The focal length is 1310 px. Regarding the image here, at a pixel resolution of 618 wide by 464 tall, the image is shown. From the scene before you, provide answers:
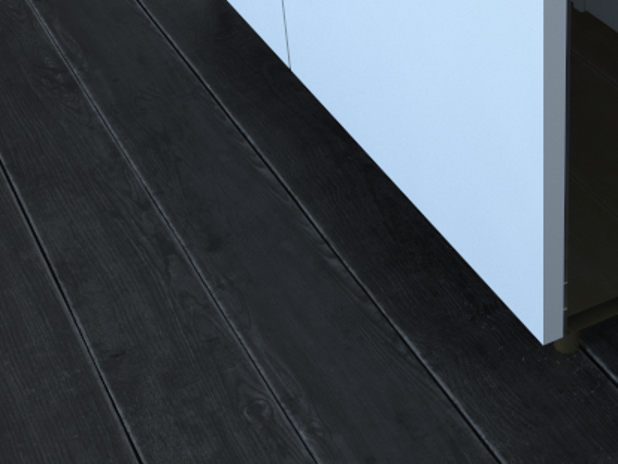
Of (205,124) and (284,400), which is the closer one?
(284,400)

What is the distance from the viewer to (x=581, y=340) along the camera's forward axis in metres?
1.63

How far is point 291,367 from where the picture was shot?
163cm

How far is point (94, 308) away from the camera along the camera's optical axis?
1.72m

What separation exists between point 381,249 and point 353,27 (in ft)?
1.02

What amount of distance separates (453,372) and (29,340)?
0.52 metres

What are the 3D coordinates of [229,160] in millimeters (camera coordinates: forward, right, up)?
(1933, -115, 102)

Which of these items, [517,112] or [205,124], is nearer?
[517,112]

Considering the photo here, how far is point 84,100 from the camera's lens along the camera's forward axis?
81.7 inches

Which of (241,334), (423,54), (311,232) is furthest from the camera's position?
(311,232)

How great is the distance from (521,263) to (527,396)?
203 mm

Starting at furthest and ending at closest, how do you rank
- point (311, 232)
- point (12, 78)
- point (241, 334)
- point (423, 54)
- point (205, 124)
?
point (12, 78) > point (205, 124) > point (311, 232) > point (241, 334) > point (423, 54)

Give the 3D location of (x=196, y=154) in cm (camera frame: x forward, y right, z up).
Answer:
(195, -16, 11)

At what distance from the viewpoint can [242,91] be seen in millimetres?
2060

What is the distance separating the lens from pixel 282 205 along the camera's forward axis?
6.07ft

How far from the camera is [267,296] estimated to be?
5.65ft

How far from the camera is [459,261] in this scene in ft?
5.72

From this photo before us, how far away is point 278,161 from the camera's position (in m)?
1.92

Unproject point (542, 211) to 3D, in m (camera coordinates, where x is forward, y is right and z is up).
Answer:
(1.35, 0.23, 0.02)

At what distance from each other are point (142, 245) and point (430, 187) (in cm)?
44

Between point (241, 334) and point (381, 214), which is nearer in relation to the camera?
point (241, 334)

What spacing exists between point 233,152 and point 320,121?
0.47 ft

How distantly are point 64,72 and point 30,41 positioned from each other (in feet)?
0.43
